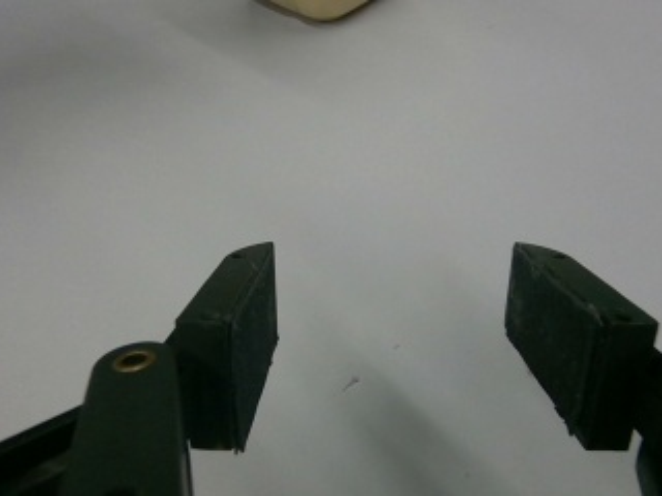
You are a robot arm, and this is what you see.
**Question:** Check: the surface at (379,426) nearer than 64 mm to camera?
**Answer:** no

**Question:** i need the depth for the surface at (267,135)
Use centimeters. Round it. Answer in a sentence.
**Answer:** The surface at (267,135) appears at a camera distance of 22 cm.

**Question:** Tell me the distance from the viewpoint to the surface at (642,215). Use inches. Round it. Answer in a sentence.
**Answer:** The surface at (642,215) is at a depth of 7 in.

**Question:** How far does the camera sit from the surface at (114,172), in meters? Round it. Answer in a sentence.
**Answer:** Relative to the camera, the surface at (114,172) sits at a depth of 0.21 m.

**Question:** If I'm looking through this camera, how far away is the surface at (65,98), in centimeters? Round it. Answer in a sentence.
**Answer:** In this image, the depth of the surface at (65,98) is roughly 25 cm.

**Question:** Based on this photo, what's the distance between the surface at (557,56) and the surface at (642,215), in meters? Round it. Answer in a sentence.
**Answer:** The surface at (557,56) and the surface at (642,215) sit about 0.11 m from each other.

